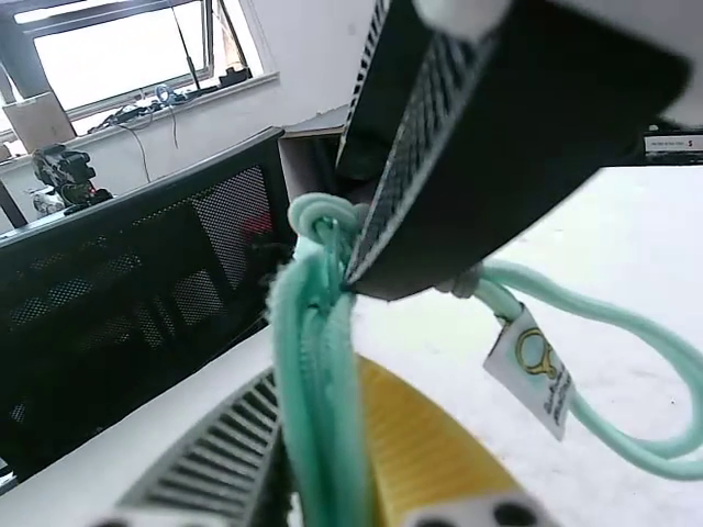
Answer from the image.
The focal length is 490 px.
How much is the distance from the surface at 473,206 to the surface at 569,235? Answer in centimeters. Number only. 48.8
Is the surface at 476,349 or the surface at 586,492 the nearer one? surface at 586,492
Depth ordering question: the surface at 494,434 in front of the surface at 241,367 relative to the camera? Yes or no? Yes
